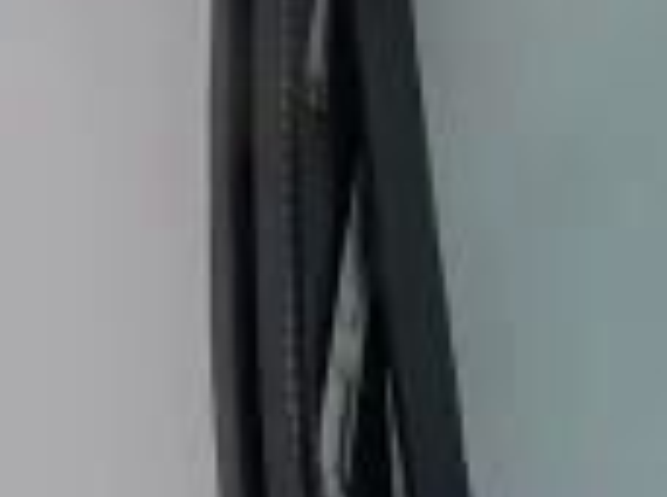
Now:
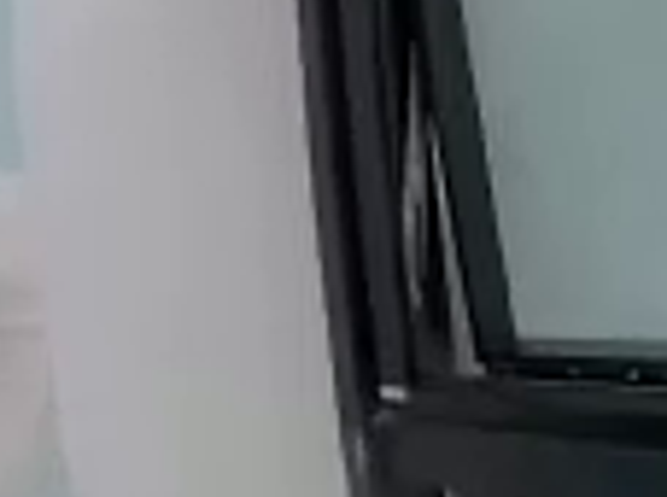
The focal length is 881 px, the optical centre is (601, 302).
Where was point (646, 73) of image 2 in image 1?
[652, 211]
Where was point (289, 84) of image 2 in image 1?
[192, 210]
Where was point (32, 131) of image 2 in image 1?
out of view
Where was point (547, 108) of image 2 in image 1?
[523, 255]
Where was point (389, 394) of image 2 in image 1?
out of view
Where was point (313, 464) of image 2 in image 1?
out of view
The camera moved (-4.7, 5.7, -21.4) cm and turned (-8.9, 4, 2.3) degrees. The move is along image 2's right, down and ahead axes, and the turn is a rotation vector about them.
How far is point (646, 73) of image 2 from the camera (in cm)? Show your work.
In image 1: (652, 211)
Lens distortion: small
Corrected for the turn = (652, 211) rotated by (8.9, -4, -2.3) degrees = (584, 69)
Shift in x = 584 - 646 = -62 px
Pixels from centre = 584 - 601 = -17 px
Depth = (focal length · move right - pixels from centre · move ahead) / shift = (881 · (-4.7) - (-17) · (-21.4)) / (-62) = (-4140.7 - 363.8) / (-62) = -4504.5 / (-62) = 72.7 cm
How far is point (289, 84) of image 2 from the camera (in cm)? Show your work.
In image 1: (192, 210)
Lens distortion: too large to triangulate
Depth by eye ≈ 75.2 cm
